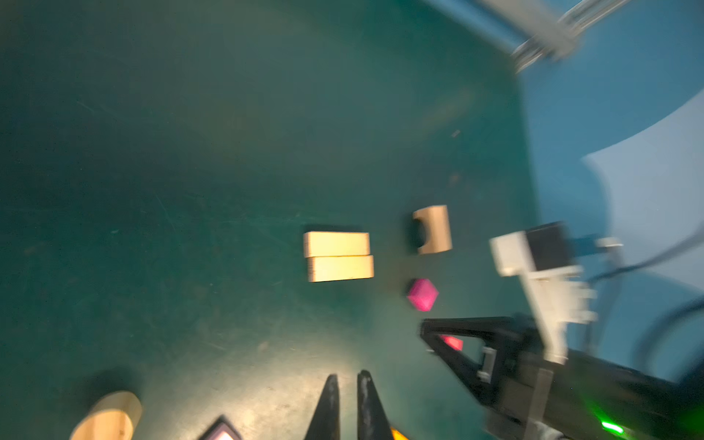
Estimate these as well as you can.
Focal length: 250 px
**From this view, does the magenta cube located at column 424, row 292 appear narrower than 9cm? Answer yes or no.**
Yes.

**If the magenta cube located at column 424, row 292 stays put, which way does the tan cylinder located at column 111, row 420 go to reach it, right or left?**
Right.

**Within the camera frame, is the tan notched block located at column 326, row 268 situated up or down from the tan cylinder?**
Up.

